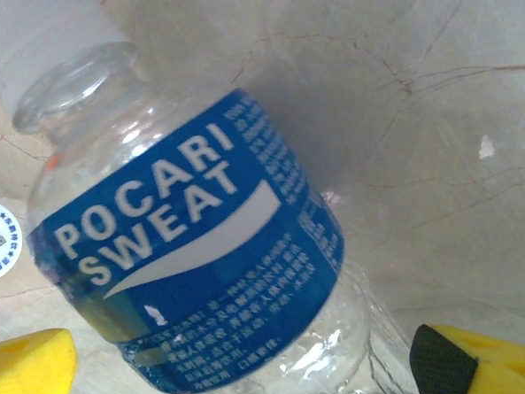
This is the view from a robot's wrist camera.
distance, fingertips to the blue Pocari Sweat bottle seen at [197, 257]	3.9cm
